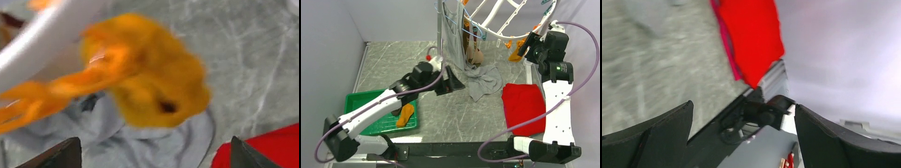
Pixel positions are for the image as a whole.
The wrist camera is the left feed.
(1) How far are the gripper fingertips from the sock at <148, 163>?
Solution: 35.7 centimetres
